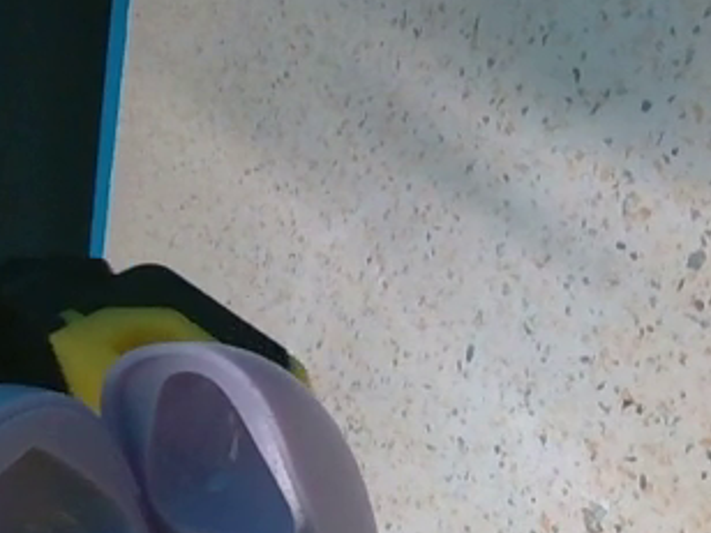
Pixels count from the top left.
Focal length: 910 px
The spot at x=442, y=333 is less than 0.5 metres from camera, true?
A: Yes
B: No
A
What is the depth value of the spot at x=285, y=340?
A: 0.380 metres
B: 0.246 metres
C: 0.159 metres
A
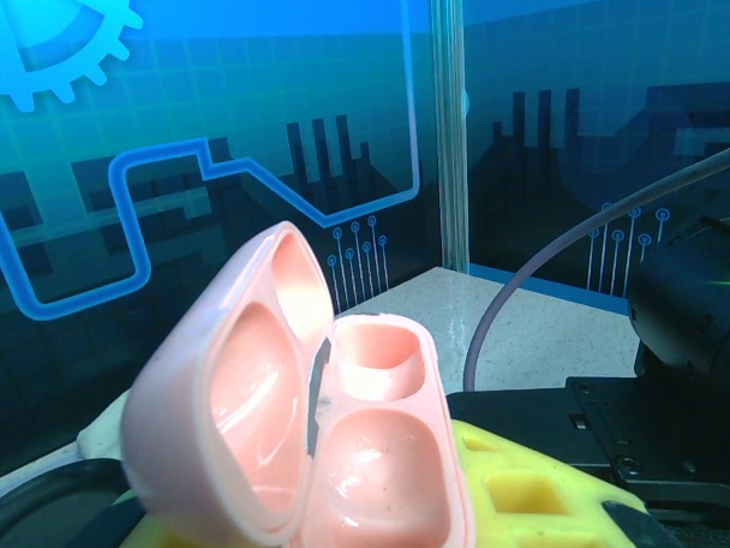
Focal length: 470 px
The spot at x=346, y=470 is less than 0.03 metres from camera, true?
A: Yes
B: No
B
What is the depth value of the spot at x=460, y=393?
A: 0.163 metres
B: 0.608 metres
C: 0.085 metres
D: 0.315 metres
A
